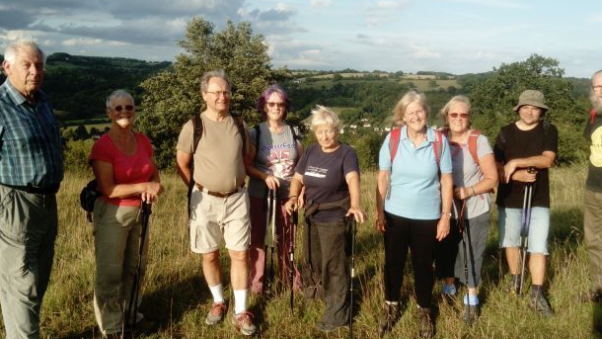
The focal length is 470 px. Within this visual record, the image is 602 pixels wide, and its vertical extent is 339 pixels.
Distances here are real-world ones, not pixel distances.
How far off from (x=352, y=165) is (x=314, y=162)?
0.35 meters

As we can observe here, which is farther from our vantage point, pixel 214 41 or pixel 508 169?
pixel 214 41

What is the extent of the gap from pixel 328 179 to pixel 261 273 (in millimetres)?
1459

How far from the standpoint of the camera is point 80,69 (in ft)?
215

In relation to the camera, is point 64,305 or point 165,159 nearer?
point 64,305

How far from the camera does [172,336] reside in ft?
13.5

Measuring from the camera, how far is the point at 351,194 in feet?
13.6

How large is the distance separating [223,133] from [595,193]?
3.58m

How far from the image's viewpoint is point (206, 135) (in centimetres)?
413

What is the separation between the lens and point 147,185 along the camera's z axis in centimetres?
386

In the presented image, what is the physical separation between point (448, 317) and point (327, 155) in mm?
1897

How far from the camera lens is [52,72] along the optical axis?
5566 cm

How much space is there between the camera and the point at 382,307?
4527mm

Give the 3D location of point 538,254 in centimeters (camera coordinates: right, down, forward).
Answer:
(233, 83, 452)

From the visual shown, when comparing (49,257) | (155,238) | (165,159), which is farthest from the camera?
(165,159)

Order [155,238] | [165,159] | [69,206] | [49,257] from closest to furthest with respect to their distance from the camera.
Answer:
[49,257] → [155,238] → [69,206] → [165,159]

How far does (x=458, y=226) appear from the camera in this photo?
4.46 metres

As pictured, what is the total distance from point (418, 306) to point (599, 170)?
2146 mm

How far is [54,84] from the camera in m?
51.8

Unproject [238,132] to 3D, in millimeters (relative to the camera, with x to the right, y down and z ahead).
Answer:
(-566, -330, 4233)

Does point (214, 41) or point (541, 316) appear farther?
point (214, 41)

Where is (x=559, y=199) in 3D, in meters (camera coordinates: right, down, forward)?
(5.10, 0.59, 9.11)

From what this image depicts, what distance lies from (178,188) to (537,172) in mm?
7988
